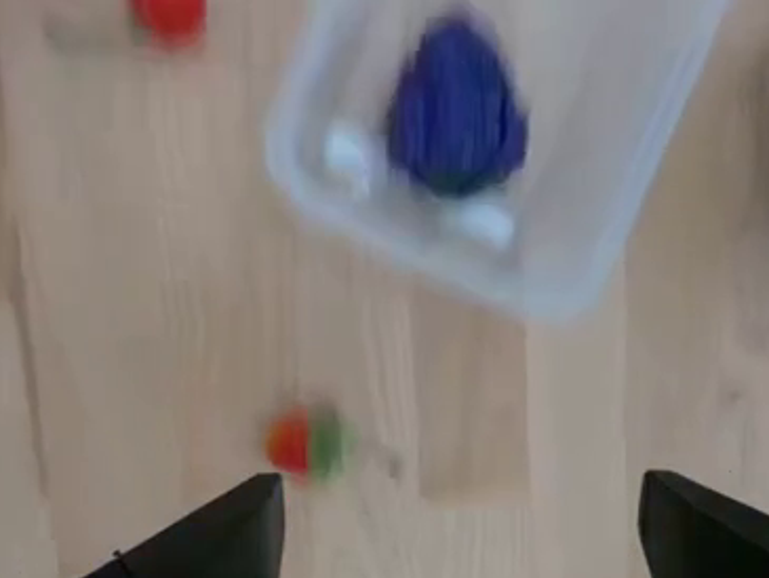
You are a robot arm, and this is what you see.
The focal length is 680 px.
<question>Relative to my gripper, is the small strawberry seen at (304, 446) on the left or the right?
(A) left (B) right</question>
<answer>A</answer>
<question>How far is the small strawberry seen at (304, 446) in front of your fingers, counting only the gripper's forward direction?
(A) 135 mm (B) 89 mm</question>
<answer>A</answer>
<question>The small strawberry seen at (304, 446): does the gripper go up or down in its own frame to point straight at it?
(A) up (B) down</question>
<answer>B</answer>
